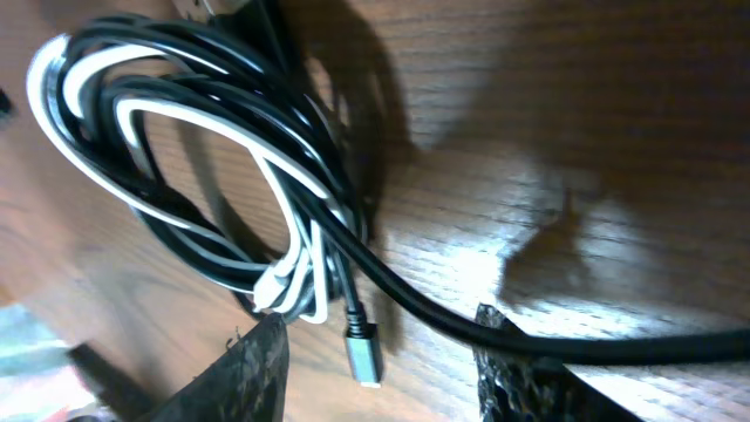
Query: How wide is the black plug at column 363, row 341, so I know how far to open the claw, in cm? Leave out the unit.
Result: 1.2
